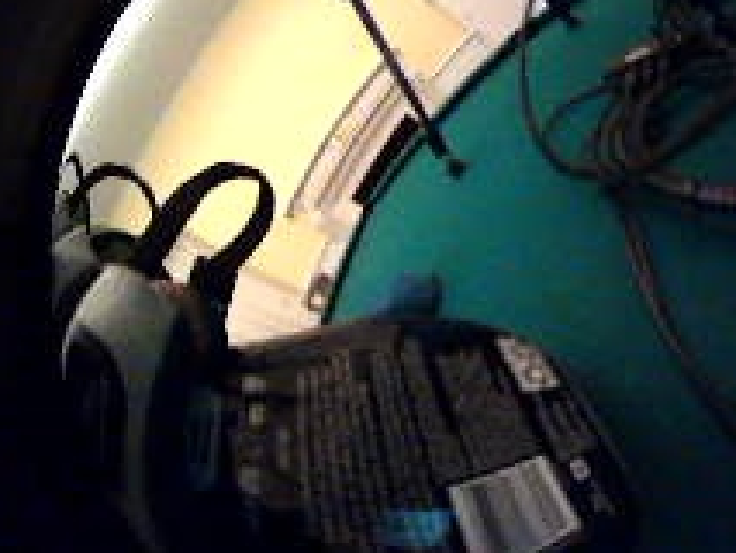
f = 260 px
(1) I want to know how far the spot at pixel [658, 426] is from the camera. (Unit: m) Answer in a sentence.
Solution: I'd say 0.060 meters.
(2) What distance separates the spot at pixel [647, 281] from the camera (m)? Tell me briefly.
Solution: Maybe 0.086 meters.
(3) What's the depth to the spot at pixel [599, 333] (m)? Answer in a sentence.
Solution: I'd estimate 0.111 meters.
(4) Depth estimate for the spot at pixel [627, 343], please. (Unit: m) Tell me briefly.
Solution: 0.092 meters, roughly.
(5) So how far is the spot at pixel [599, 333] from the spot at pixel [627, 343] (m)? Tell me briefly.
Solution: Looks like 0.020 meters.
(6) Could you estimate how far the spot at pixel [675, 368] is from the camera (m)? Answer in a sentence.
Solution: I'd say 0.062 meters.
(7) How much distance separates the camera from the spot at pixel [651, 413] (m)? Tell me briefly.
Solution: Somewhere near 0.066 meters.
